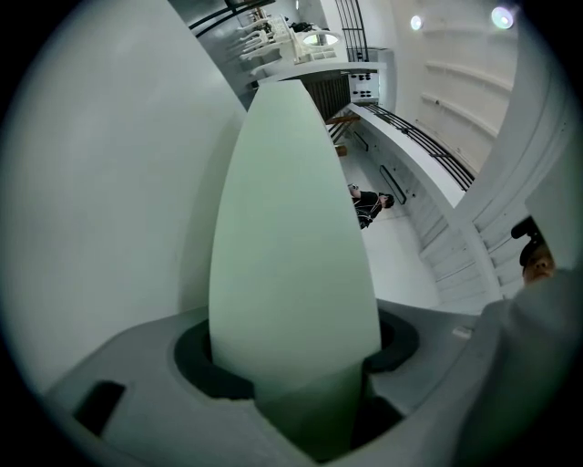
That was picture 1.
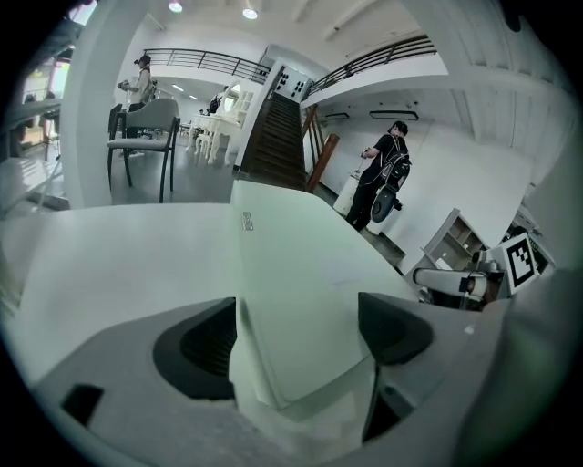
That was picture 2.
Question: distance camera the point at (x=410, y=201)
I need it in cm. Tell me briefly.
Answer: I'd estimate 207 cm.

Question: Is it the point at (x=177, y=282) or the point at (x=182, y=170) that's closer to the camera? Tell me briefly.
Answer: The point at (x=177, y=282), it seems.

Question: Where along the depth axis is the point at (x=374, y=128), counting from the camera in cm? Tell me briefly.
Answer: The depth is 278 cm.

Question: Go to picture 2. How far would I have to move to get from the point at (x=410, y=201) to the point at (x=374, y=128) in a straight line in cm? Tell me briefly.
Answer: Close to 225 cm.

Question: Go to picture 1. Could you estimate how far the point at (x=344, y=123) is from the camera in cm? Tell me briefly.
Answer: That's 329 cm.

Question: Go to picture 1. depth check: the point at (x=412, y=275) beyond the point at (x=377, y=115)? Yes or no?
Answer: No

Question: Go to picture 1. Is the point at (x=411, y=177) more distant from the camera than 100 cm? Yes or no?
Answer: Yes

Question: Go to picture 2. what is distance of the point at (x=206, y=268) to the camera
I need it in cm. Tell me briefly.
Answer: Approximately 15 cm.

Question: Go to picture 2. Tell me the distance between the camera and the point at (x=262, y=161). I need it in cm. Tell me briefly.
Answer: That's 256 cm.

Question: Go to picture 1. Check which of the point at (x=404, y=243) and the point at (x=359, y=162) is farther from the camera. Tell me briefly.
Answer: The point at (x=359, y=162) is farther.

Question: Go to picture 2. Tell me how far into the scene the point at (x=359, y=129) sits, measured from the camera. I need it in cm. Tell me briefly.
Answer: That's 326 cm.

